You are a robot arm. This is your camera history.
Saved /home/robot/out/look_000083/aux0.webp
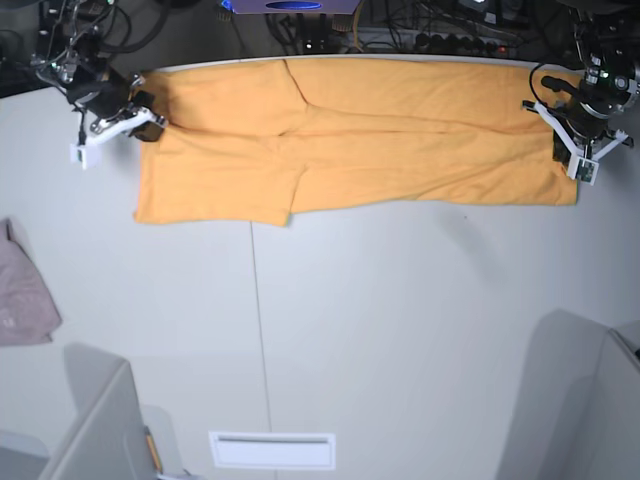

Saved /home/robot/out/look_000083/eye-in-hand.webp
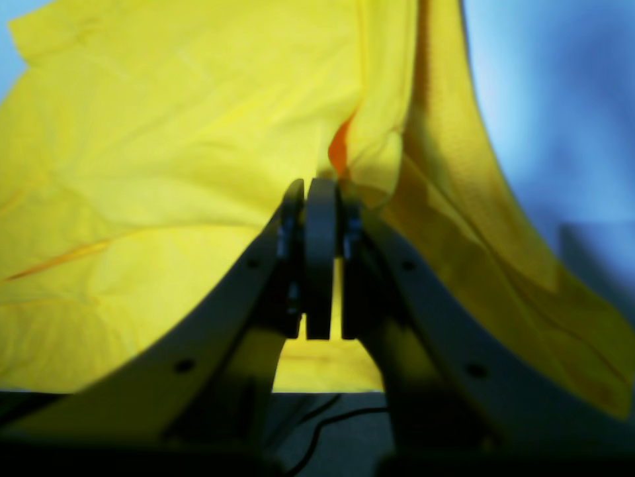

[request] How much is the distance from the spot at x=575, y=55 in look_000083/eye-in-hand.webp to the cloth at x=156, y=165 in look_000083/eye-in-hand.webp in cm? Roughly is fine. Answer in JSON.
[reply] {"value_cm": 21}
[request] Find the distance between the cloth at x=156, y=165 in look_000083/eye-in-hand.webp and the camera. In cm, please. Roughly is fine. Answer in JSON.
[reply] {"value_cm": 21}
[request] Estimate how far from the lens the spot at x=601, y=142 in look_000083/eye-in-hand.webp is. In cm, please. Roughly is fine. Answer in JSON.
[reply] {"value_cm": 13}
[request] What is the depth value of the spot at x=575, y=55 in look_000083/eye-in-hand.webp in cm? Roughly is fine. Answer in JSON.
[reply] {"value_cm": 12}
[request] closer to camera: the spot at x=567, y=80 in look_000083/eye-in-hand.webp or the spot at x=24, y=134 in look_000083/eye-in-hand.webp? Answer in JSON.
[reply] {"value": "spot at x=567, y=80 in look_000083/eye-in-hand.webp"}
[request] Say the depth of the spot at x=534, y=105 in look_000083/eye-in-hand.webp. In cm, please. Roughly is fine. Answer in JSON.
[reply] {"value_cm": 14}
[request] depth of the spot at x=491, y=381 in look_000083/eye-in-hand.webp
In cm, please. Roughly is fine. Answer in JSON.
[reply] {"value_cm": 5}
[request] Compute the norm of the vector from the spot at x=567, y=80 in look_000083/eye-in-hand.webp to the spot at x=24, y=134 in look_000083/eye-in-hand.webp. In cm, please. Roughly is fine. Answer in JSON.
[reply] {"value_cm": 31}
